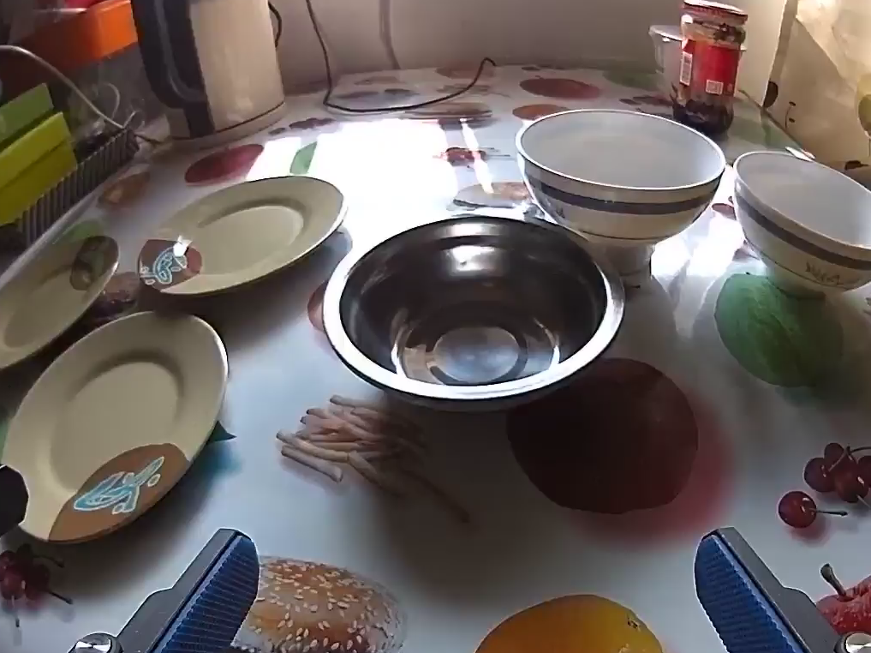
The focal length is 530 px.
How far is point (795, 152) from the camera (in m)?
0.43
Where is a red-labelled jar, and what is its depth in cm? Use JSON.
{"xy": [710, 61], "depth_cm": 39.8}
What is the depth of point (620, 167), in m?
0.28
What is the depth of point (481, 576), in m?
0.18
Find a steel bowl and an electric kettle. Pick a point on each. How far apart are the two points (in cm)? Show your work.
Steel bowl: pixel (474, 309), depth: about 26.4 cm
Electric kettle: pixel (217, 39), depth: about 41.0 cm
Difference across the image: about 40.8 cm
Depth difference = 41.0 - 26.4 = 14.6 cm
Distance = sqrt(difference across the image^2 + depth difference^2) = sqrt(40.8^2 + 14.6^2) = 43.3 cm
